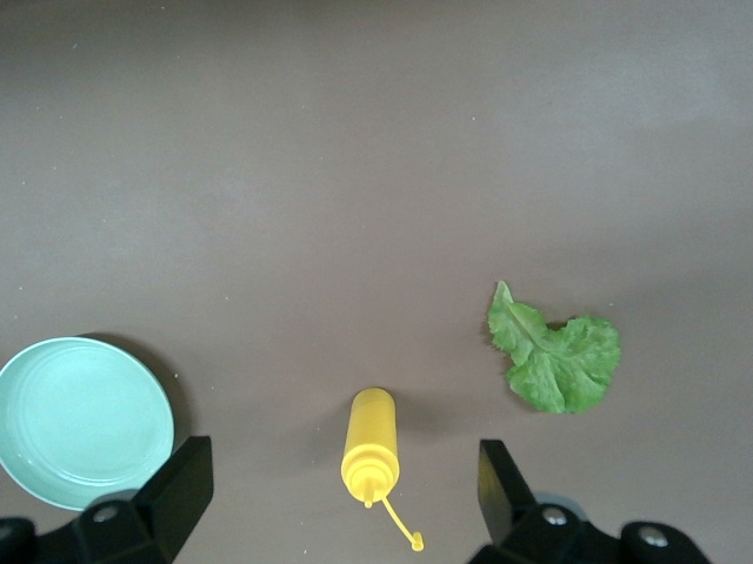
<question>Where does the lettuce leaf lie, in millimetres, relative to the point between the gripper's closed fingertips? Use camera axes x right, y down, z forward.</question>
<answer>(209, 33, 325)</answer>
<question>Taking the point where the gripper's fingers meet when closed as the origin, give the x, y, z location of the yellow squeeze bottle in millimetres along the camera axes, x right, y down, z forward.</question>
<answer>(3, 81, 197)</answer>
